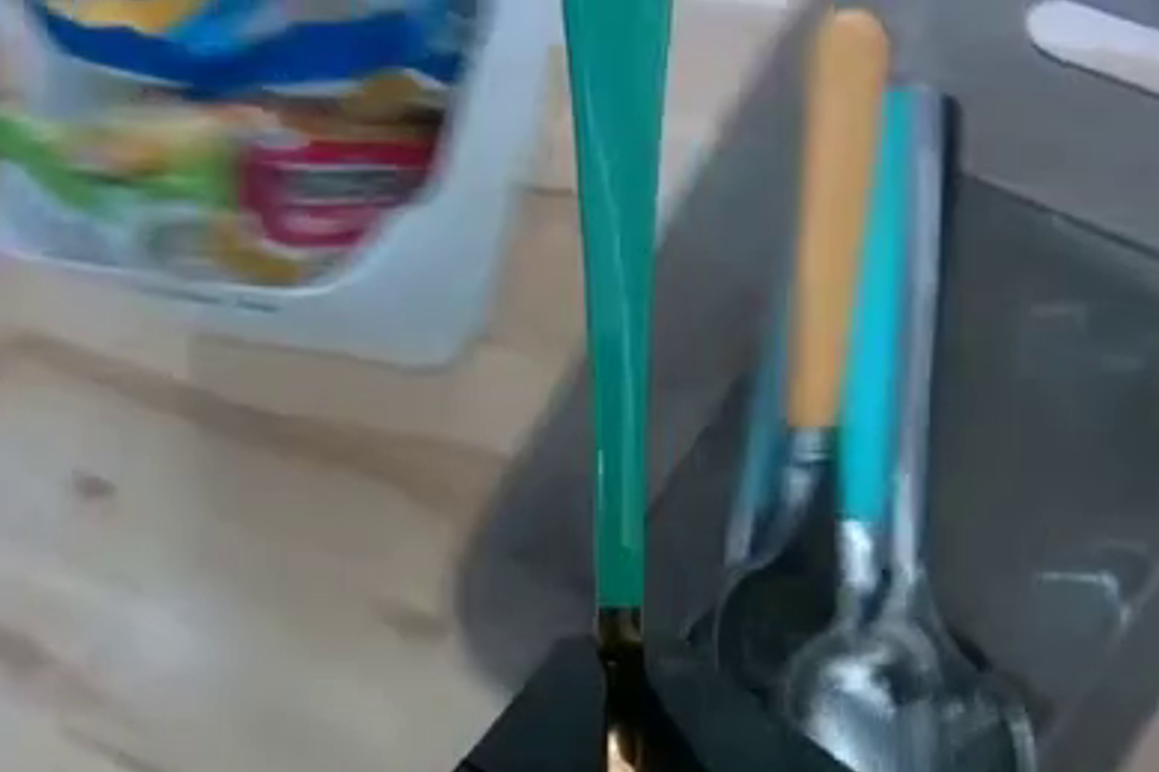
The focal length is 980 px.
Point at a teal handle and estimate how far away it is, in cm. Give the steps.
Pixel: (868, 415)
Edge pixels: (863, 519), (893, 94)
Size in pixels = √((893 - 863)² + (519 - 94)²) = 426 px
Real size ≈ 10.6 cm
Depth = focal length × real size / size in pixels = 980 × 10.6 / 426 = 24.4 cm
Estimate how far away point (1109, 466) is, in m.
0.254
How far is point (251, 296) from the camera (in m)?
0.257
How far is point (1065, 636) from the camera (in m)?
0.250
